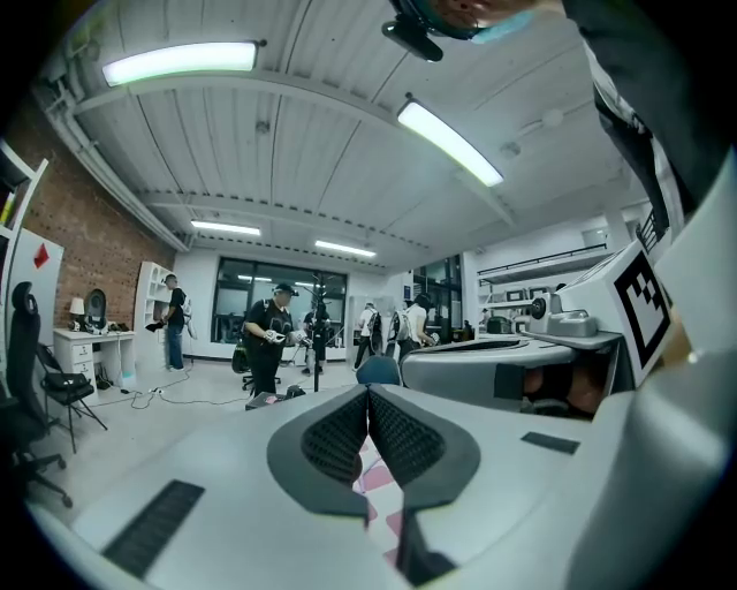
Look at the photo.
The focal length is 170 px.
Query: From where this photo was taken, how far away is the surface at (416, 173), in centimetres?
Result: Around 183.2 cm
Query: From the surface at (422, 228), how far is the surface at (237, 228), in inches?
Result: Around 128.4 in
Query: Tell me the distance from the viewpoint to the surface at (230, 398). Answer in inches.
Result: Around 74.4 in
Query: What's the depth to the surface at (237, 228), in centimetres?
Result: Around 238.4 cm
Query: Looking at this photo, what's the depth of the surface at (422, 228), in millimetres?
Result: Around 3113 mm
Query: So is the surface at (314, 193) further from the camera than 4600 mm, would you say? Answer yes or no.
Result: No
